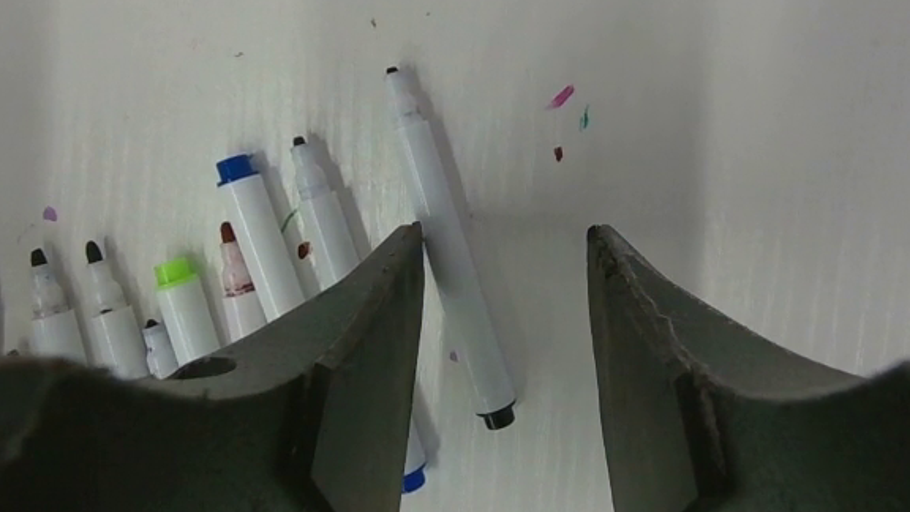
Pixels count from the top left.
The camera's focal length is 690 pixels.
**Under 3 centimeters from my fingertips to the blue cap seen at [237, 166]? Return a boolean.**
false

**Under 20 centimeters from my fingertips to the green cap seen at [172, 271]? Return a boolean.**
true

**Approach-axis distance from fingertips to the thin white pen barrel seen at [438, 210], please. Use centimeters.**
approximately 0.8 centimeters

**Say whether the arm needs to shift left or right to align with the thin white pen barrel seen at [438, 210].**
left

